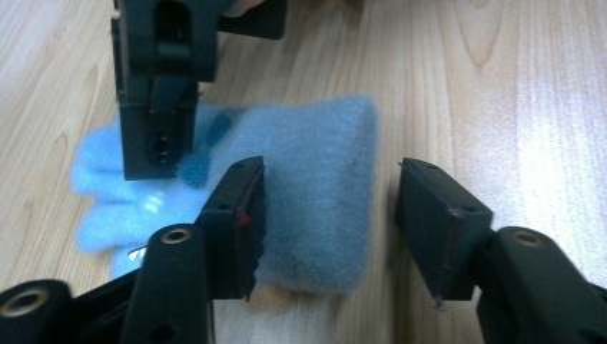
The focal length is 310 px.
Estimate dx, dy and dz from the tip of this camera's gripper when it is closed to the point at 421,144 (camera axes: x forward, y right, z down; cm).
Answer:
(0.3, 3.5, -1.8)

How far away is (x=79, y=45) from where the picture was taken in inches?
8.63

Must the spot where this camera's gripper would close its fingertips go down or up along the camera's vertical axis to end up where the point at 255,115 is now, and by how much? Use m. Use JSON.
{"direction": "up", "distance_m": 0.028}

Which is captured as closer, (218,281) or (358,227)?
(218,281)

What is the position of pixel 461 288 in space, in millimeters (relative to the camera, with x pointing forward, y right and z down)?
(71, 36, 27)

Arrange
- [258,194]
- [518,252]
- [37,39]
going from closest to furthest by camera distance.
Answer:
[518,252] → [258,194] → [37,39]

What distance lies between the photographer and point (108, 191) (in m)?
0.118

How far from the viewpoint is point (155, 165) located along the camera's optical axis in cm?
10.1

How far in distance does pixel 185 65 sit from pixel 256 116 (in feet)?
0.134

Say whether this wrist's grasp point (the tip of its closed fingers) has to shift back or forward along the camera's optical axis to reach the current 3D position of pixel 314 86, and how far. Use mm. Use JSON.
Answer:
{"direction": "forward", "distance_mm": 28}

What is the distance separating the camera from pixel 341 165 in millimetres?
90

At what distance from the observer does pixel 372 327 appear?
99 millimetres

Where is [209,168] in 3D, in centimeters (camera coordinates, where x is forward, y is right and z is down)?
(10.5, -3.2, -0.1)

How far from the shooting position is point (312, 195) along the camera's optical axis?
3.54 inches

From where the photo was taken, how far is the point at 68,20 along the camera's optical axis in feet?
0.783

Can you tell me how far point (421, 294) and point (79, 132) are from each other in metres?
0.199

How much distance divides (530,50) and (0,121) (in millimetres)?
311

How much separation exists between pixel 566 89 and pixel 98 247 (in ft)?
0.591

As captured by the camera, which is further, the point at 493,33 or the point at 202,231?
the point at 493,33

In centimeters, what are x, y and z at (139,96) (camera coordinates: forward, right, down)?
(8.1, -4.3, -2.0)

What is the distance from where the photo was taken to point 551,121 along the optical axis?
106 millimetres

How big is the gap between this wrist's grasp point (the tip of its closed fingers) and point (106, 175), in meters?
0.085

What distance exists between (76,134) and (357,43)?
0.550 ft

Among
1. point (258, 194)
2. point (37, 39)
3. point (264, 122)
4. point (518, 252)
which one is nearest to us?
point (518, 252)

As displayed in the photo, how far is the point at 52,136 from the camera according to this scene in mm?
188
